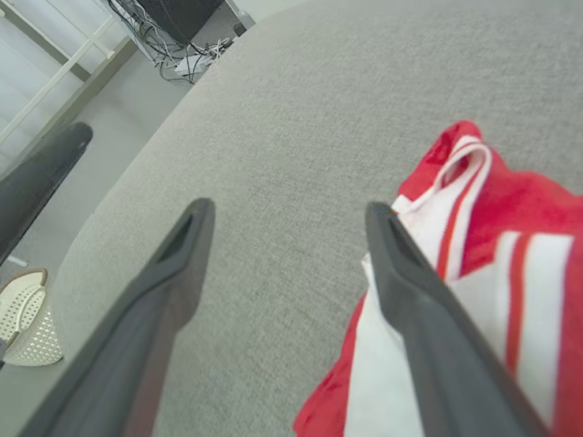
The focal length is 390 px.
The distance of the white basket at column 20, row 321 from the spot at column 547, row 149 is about 116 cm.
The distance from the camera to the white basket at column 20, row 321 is 97 cm.
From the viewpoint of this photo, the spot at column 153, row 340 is 7 cm away.
